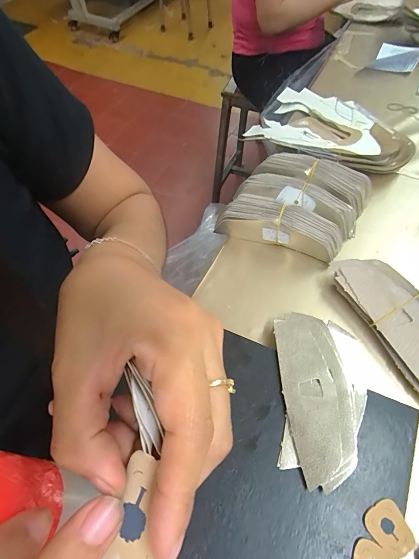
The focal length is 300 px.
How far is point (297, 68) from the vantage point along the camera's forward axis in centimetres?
89.5

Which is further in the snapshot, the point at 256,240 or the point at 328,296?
the point at 256,240

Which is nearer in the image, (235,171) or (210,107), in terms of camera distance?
(235,171)

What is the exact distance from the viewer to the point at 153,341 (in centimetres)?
10.4

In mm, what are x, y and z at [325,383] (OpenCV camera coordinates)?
(121, 108, 294)

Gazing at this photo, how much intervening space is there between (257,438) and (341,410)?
0.282ft

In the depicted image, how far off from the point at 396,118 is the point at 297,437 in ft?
2.129

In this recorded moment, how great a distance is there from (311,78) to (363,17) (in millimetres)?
193

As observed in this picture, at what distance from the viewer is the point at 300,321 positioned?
1.130 feet

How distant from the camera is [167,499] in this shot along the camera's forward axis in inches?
3.54

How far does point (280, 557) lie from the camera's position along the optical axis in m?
0.231

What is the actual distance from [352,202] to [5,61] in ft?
1.322

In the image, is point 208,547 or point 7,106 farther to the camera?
point 208,547

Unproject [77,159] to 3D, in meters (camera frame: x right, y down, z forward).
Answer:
(-0.104, -0.094, 0.250)

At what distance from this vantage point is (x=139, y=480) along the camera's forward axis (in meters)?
0.108

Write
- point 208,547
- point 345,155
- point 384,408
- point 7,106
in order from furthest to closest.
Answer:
point 345,155 → point 384,408 → point 208,547 → point 7,106

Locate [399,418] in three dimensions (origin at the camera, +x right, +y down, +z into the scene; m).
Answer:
(0.192, 0.142, 0.281)

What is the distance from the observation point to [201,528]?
24.5 cm

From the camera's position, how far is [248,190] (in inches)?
17.37

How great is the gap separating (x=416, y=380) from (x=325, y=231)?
0.675 feet

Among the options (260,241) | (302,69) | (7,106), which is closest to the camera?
(7,106)

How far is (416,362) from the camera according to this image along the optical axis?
0.307m

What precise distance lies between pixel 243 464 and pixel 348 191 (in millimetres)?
380
